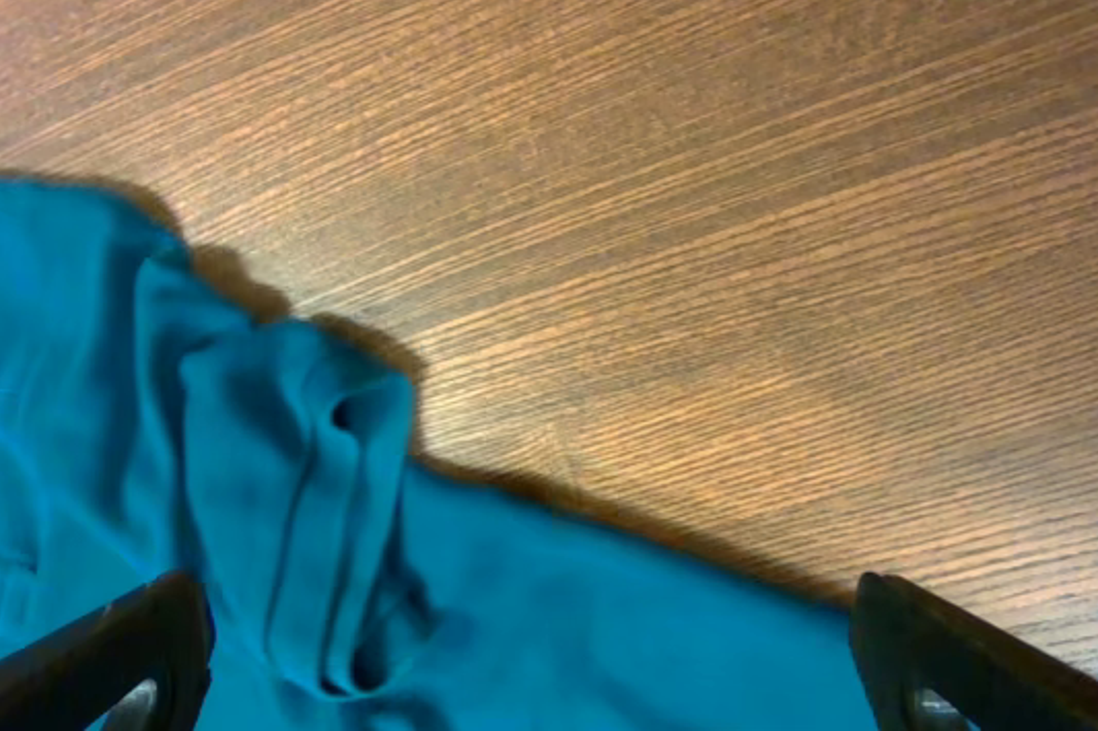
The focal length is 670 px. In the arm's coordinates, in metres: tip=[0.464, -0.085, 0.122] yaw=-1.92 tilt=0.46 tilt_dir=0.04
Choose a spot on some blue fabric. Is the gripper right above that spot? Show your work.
Blue fabric: pixel (136, 439)
Going straight down, the gripper lands at: (620, 460)
Error right in the image ≈ -0.193 m
Error up in the image ≈ 0.000 m
Image right, in the arm's axes = (cos(yaw), sin(yaw)) = (cos(-1.92), sin(-1.92)) = (-0.342, -0.940)
Image up, in the arm's axes = (-sin(yaw), cos(yaw)) = (0.940, -0.342)
Move = error right × image right + error up × image up = -0.193 × (-0.342, -0.940) + 0.000 × (0.940, -0.342) = (0.066, 0.181) m
Goal = tip + move = (0.464, -0.085) + (0.066, 0.181) = (0.530, 0.096) m
Length of the move = √(0.066² + 0.181²) = 0.193 m
Lined up (within 0.02 m)? 0.193 ≥ 0.02, so no
